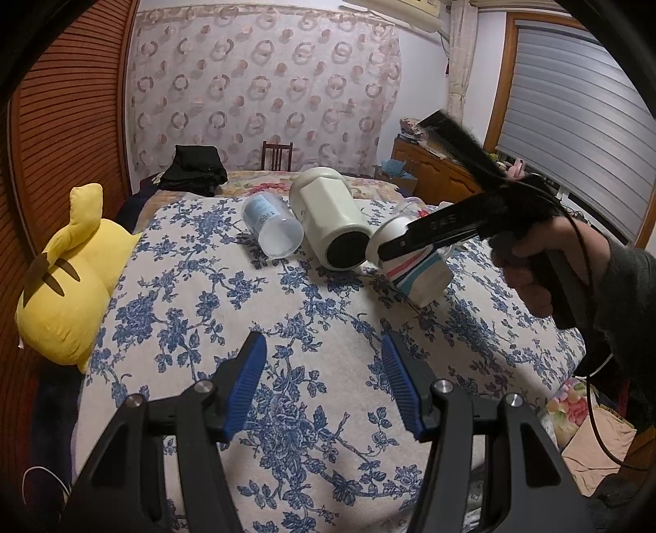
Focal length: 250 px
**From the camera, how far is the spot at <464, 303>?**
About 28.9 cm

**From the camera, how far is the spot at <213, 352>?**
About 18.7 cm

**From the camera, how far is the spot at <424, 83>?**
About 175.8 cm

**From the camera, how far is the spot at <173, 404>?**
About 6.5 cm

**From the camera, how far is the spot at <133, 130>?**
About 134.1 cm

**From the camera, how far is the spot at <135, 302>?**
About 20.5 cm

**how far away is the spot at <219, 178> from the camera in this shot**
About 102.7 cm

